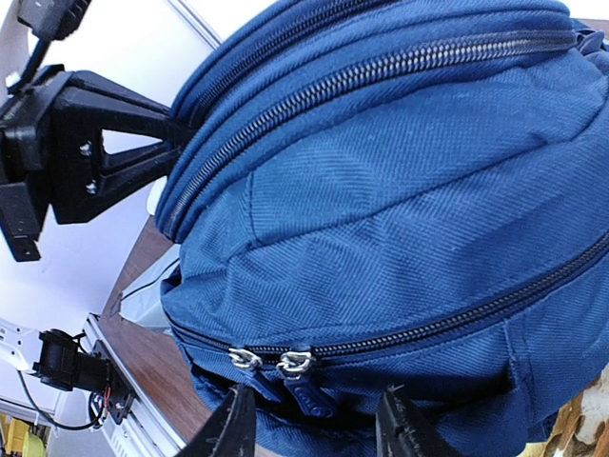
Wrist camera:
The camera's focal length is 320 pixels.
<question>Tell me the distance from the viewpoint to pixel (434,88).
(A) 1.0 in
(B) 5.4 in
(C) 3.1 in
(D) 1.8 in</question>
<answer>C</answer>
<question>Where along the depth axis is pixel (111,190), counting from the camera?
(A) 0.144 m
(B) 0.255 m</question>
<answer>A</answer>
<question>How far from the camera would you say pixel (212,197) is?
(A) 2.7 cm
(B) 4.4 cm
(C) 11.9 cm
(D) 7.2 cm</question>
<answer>C</answer>
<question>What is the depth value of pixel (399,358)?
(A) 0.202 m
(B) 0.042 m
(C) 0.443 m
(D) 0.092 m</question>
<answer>D</answer>
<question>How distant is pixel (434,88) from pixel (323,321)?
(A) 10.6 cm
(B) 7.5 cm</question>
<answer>B</answer>
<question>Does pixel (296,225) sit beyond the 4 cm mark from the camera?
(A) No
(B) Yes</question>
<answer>B</answer>
